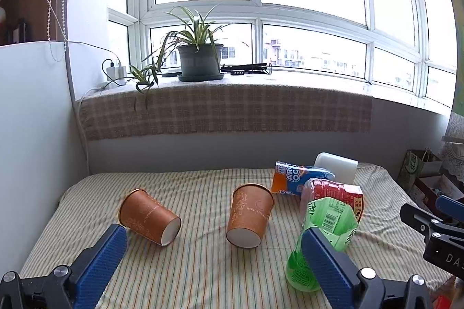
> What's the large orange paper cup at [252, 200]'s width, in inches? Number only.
2.2
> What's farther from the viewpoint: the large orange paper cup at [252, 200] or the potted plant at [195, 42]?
potted plant
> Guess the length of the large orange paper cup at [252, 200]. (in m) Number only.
0.101
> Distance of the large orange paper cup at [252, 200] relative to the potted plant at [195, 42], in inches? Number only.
19.6
